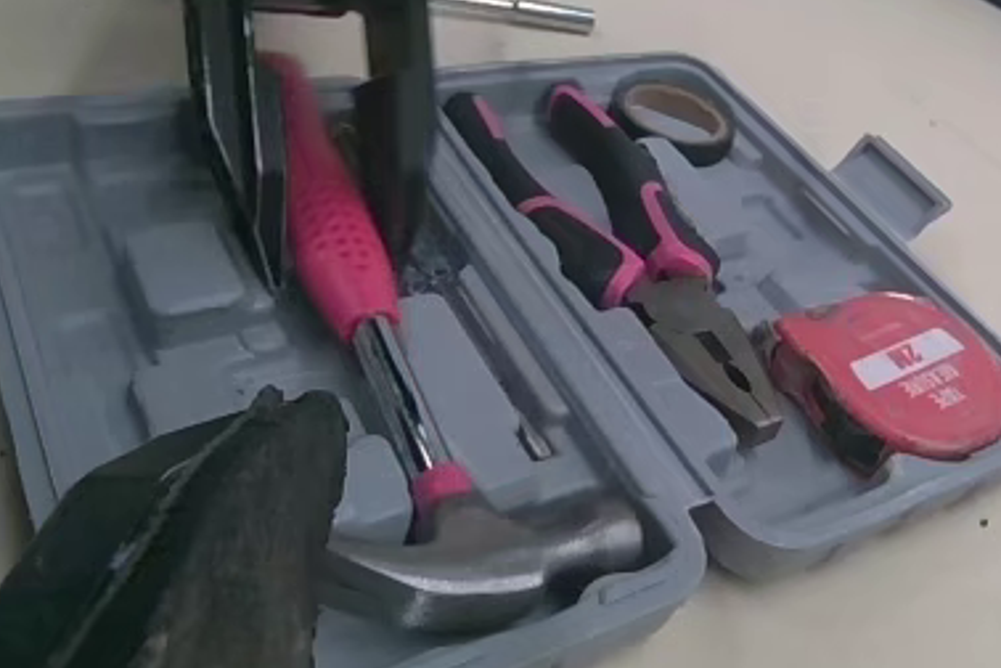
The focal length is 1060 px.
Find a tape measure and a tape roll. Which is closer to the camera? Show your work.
Tape measure: at (891, 375), depth ≈ 28.0 cm
Tape roll: at (692, 120), depth ≈ 38.1 cm
Depths: 28.0 < 38.1
Closer to the camera: tape measure
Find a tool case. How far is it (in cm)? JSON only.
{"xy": [133, 322], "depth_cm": 24.4}
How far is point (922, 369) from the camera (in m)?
0.285
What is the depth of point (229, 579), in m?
0.070
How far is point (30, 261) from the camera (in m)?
0.252
